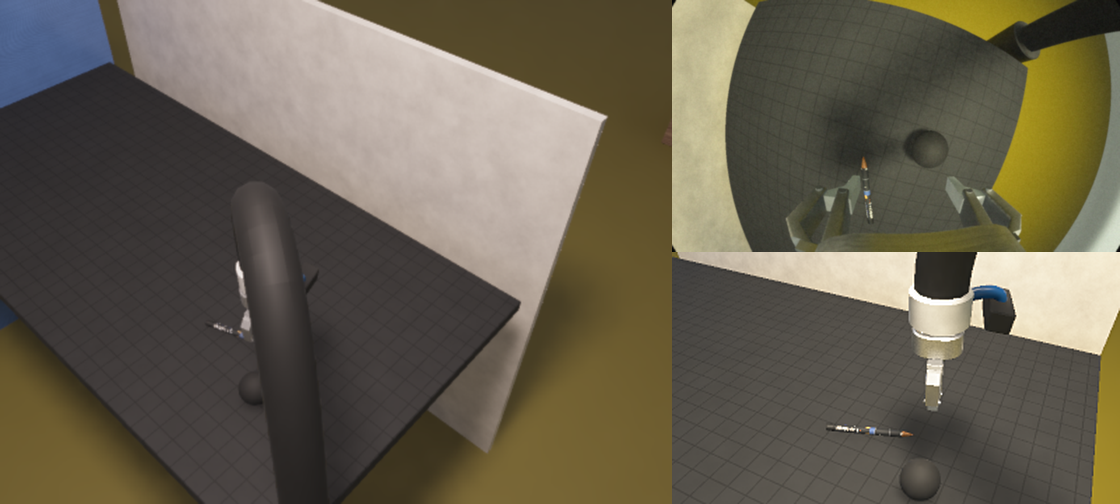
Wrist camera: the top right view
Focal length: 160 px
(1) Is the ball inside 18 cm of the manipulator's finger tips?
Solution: yep
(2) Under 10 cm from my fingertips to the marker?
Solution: nope
